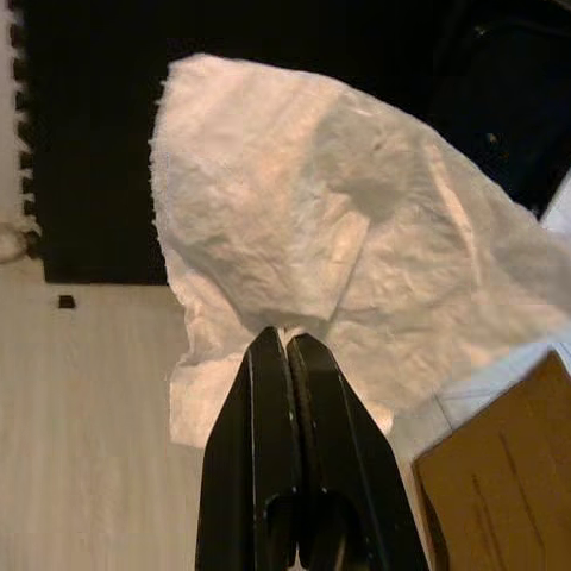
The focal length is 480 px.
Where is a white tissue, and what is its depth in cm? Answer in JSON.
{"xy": [318, 211], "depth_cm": 11.1}
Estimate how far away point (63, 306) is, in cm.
100.0
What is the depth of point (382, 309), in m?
0.119
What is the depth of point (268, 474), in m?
0.067
